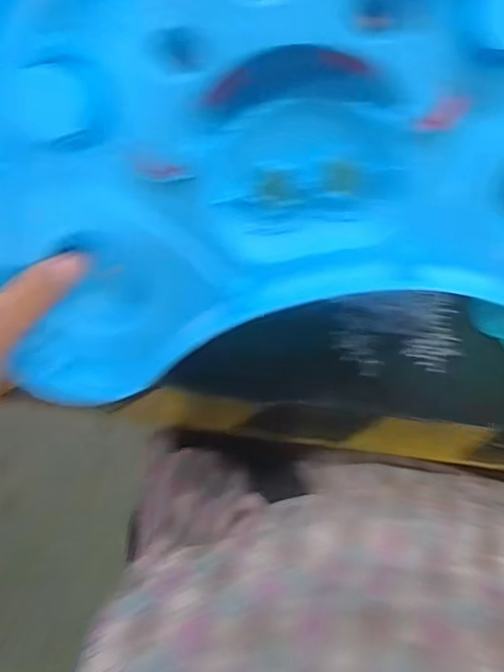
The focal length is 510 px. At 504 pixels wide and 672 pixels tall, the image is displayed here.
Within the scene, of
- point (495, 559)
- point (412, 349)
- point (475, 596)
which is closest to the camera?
point (475, 596)

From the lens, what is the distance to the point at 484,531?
27.1cm

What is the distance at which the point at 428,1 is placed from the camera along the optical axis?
0.628ft

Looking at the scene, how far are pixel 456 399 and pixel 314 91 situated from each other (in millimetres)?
228

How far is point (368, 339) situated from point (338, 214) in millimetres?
125

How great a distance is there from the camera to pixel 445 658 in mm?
186

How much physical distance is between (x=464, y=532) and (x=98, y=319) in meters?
0.224

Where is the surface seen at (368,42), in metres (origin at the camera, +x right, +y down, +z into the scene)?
(0.054, -0.135, 0.209)

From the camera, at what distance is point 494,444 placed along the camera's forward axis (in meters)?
0.337

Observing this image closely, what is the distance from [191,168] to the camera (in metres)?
0.247

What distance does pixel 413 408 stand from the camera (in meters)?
0.349

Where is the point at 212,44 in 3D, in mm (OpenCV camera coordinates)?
(-15, -131, 218)

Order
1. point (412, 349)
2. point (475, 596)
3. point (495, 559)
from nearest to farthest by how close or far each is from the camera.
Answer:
point (475, 596) → point (495, 559) → point (412, 349)

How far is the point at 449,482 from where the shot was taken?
0.344 metres

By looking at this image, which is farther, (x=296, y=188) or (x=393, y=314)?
(x=393, y=314)

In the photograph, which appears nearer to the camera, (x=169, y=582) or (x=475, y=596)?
(x=475, y=596)

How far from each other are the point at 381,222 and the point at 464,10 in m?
0.102

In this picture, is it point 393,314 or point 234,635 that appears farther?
point 393,314

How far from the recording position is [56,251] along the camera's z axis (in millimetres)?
273

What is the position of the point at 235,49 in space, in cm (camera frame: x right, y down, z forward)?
(-0.5, -13.0, 21.9)

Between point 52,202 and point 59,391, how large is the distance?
0.095 meters

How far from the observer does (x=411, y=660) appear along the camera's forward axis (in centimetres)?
18.9

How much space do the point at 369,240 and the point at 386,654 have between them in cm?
17.4
